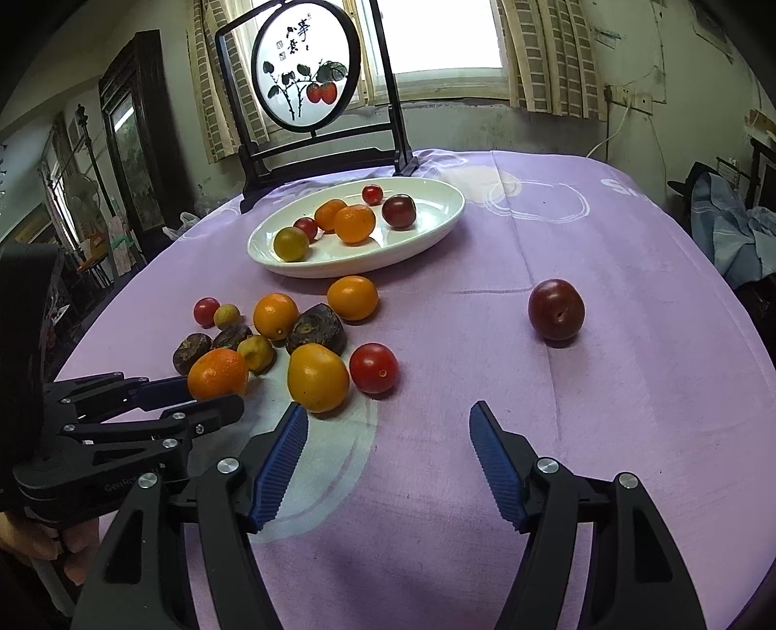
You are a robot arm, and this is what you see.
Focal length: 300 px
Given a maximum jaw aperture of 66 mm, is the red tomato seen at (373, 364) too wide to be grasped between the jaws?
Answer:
No.
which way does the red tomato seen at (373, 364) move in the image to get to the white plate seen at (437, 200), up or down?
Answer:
up
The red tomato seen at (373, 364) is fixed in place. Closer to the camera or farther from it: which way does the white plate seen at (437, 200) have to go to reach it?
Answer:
closer
